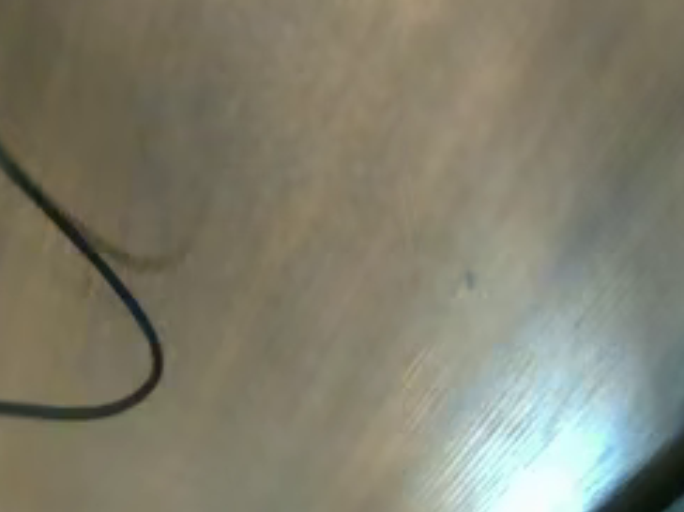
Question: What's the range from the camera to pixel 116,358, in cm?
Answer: About 41.1 cm from the camera.

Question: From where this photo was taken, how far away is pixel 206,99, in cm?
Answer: Approximately 31.9 cm.

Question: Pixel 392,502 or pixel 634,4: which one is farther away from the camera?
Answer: Pixel 392,502 is further.

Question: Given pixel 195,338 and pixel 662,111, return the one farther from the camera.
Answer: It's pixel 195,338.

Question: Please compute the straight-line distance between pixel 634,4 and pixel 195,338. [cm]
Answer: About 21.7 cm, straight-line.

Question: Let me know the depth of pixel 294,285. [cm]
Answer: Looks like 34.9 cm.

